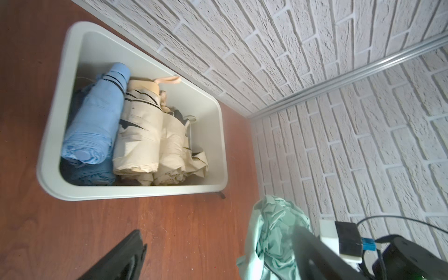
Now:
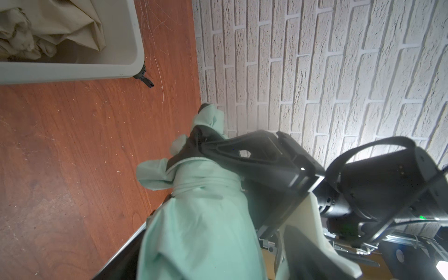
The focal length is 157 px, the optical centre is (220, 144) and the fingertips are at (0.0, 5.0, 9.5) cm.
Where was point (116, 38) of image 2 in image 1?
[214, 171]
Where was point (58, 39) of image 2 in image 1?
[189, 174]
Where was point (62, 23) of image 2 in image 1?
[193, 167]
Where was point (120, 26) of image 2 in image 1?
[217, 166]
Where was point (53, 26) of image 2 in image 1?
[189, 169]
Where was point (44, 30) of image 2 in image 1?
[186, 171]
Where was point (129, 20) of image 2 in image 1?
[223, 163]
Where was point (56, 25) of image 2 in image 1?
[191, 168]
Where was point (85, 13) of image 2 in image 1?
[203, 162]
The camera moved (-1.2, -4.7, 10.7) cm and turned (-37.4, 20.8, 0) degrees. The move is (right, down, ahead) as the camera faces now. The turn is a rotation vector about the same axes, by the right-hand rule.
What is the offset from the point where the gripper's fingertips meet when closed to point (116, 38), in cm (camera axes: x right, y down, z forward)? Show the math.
In image 1: (214, 171)
Lens distortion: small
Without the rotation = (214, 171) rotated by (37.4, -20.8, 0) degrees = (146, 58)
Shift in x = 146 - 116 = 30 px
Pixels from centre = 146 - 220 = -74 px
Depth = (focal length × move right - pixels from centre × move ahead) / shift = (157 × (-1.2) - (-74) × 10.7) / 30 = (-188.4 - (-791.8)) / 30 = 603.4 / 30 = 20.1 cm
Right of the camera ≈ -13.3 cm
Down from the camera ≈ -12.8 cm
Offset = (right, down, depth) - fingertips = (-13.3, -12.8, 20.1) - (0.0, 5.0, 9.5) = (-13.3, -17.8, 10.6) cm
Would closing now pinch that exact spot? no
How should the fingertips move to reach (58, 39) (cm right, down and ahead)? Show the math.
In image 1: (189, 174)
Lens distortion: small
Without the rotation = (189, 174) rotated by (37.4, -20.8, 0) degrees = (112, 60)
Shift in x = 112 - 58 = 54 px
Pixels from centre = 112 - 220 = -108 px
Depth = (focal length × move right - pixels from centre × move ahead) / shift = (157 × (-1.2) - (-108) × 10.7) / 54 = (-188.4 - (-1155.6)) / 54 = 967.2 / 54 = 17.9 cm
Right of the camera ≈ -18.5 cm
Down from the camera ≈ -11.2 cm
Offset = (right, down, depth) - fingertips = (-18.5, -11.2, 17.9) - (0.0, 5.0, 9.5) = (-18.5, -16.2, 8.4) cm
Would closing now pinch that exact spot? no
